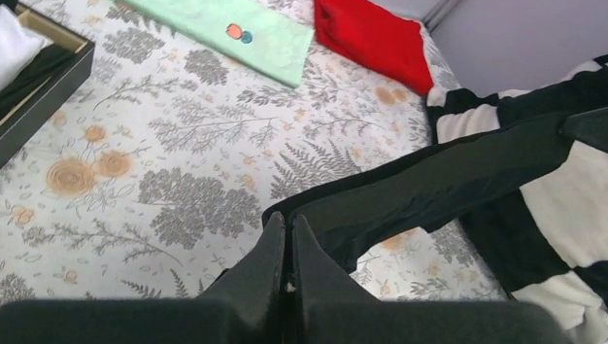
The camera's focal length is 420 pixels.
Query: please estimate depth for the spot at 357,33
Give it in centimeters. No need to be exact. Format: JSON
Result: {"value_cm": 70}
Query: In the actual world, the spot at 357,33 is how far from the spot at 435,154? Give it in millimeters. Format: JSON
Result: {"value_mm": 473}
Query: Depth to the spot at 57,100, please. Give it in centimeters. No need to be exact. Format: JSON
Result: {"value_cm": 40}
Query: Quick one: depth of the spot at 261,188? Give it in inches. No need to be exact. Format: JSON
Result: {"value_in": 19}
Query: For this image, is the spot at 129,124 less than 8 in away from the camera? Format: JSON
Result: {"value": false}
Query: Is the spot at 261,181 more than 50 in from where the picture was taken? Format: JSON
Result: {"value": false}
